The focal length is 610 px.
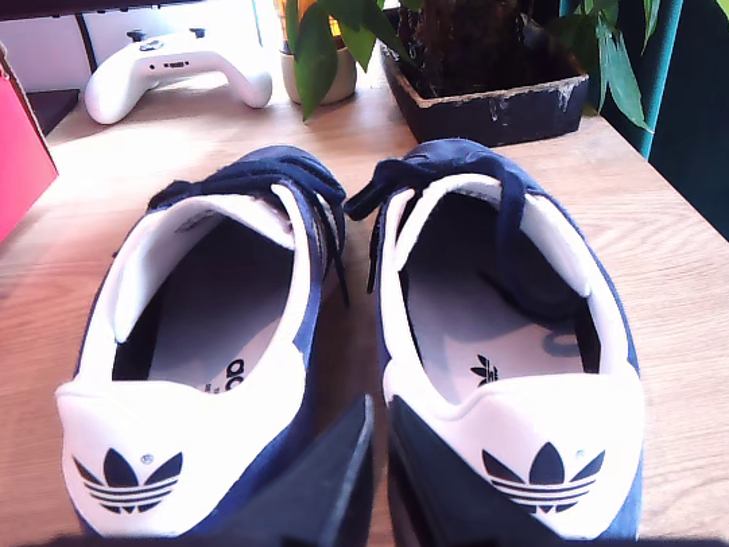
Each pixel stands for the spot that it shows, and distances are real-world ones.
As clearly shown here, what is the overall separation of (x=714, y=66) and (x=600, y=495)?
553 mm

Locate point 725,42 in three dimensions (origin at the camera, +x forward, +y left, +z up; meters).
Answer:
(0.544, -0.319, 0.205)

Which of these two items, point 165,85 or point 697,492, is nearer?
point 697,492

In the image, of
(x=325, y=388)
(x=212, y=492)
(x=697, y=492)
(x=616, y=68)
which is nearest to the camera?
(x=212, y=492)

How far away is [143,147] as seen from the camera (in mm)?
490

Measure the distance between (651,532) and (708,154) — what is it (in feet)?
1.691

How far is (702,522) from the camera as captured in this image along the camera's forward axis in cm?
21.3

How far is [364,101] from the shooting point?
0.522m

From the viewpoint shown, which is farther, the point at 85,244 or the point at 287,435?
the point at 85,244

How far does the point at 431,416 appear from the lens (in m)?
0.163

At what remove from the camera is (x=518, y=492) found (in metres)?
0.143

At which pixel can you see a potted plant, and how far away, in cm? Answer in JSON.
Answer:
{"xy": [496, 94], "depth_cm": 41.1}

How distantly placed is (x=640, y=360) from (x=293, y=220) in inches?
6.64

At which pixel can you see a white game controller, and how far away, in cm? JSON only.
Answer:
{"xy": [173, 72], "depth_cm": 53.5}

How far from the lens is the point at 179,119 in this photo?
52.9cm

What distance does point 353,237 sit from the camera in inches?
14.45

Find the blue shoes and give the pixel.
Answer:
(206, 322)

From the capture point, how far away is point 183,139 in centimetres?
49.7

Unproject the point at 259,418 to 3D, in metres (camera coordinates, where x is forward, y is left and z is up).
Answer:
(0.167, 0.029, -0.040)

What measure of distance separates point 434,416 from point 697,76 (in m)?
0.554
